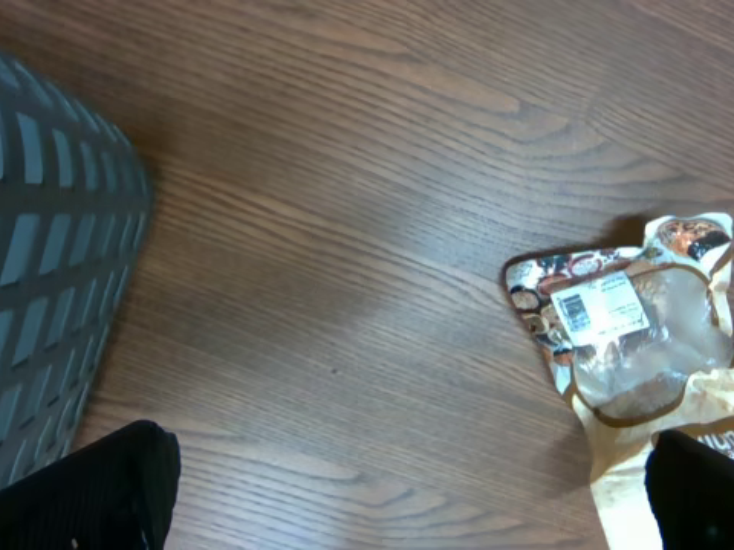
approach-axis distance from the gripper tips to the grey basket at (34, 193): 87 mm.
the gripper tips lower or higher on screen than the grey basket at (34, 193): Lower.
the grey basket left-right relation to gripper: Left.
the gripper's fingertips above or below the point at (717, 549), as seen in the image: Above.
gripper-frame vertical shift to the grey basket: Up by 26 mm.
